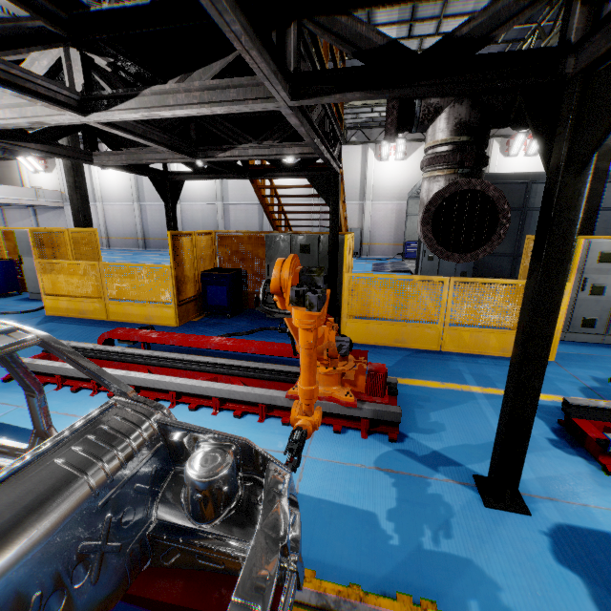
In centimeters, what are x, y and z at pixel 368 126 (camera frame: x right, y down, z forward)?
(447, -1262, 2153)

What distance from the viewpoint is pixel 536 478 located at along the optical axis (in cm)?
307

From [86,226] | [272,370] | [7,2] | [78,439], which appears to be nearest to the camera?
[78,439]

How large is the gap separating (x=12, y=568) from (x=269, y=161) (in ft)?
22.1

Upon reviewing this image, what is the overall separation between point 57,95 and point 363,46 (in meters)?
2.61

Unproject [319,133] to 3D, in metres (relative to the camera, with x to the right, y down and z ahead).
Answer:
(0.18, -2.18, 3.87)

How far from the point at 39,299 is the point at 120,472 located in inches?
444

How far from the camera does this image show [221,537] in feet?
5.70

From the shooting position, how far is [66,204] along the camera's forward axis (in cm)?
2861

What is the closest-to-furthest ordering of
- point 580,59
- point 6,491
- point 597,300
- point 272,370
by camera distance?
point 6,491, point 580,59, point 272,370, point 597,300

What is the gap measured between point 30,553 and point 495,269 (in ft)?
51.1

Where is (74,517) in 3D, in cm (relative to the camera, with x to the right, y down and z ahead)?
(-106, 97, 140)

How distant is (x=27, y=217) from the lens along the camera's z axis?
30.2 metres

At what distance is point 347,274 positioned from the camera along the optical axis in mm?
6215

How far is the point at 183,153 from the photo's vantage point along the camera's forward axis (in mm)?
4406

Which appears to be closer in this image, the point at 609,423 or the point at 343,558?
the point at 343,558

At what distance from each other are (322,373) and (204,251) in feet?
20.2

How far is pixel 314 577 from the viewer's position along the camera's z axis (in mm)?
2131

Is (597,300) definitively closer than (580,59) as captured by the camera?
No

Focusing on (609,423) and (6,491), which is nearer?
(6,491)

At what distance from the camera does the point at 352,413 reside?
11.9 ft

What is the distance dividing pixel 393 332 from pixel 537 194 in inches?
430

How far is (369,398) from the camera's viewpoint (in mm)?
3738
